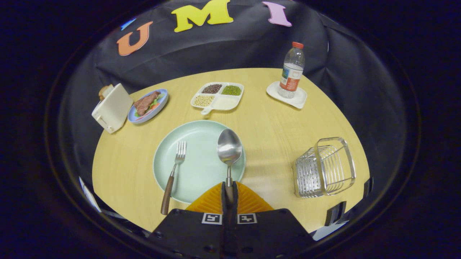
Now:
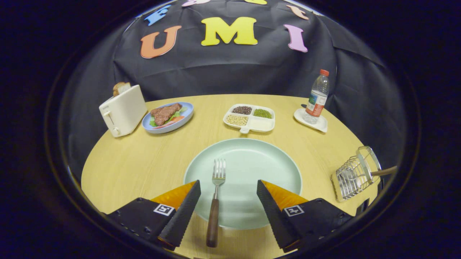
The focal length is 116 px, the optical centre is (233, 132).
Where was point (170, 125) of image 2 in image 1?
[148, 114]
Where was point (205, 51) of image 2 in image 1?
[179, 37]
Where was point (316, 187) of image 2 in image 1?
[271, 174]
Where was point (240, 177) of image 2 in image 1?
[195, 156]
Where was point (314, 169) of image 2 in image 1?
[273, 152]
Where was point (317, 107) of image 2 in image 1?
[290, 81]
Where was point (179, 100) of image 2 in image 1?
[159, 86]
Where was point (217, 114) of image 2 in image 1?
[190, 95]
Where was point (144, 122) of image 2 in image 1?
[130, 115]
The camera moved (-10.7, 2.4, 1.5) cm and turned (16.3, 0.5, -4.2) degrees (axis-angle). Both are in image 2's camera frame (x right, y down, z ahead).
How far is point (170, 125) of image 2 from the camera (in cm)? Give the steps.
Same point in image 1: (148, 114)
Lens distortion: too large to triangulate
Estimated depth ≈ 30.9 cm
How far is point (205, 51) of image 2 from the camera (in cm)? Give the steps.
Same point in image 1: (179, 37)
Lens distortion: too large to triangulate
Estimated depth ≈ 52.2 cm
